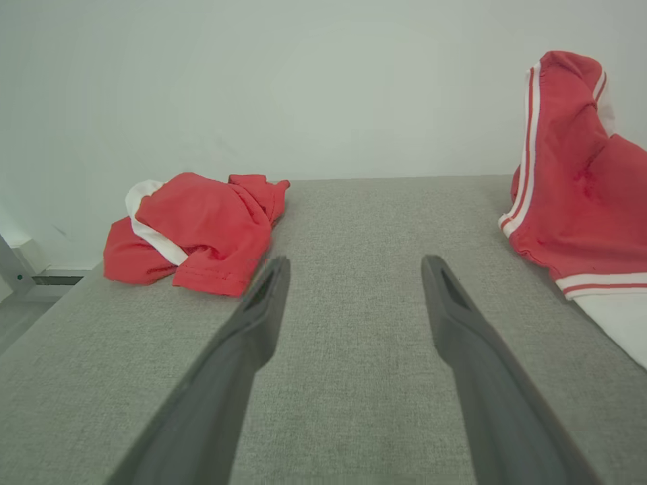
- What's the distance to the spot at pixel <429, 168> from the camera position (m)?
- Estimated at 0.657 m.
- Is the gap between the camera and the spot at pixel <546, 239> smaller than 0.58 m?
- yes
